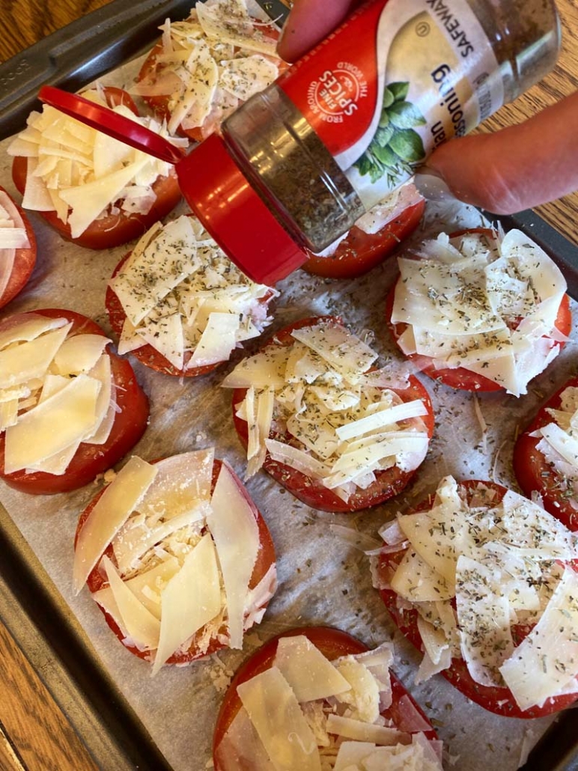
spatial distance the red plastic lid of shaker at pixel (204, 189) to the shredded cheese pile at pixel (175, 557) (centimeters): 13.0
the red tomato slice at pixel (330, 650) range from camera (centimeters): 30.5
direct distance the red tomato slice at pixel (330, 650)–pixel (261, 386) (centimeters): 9.6
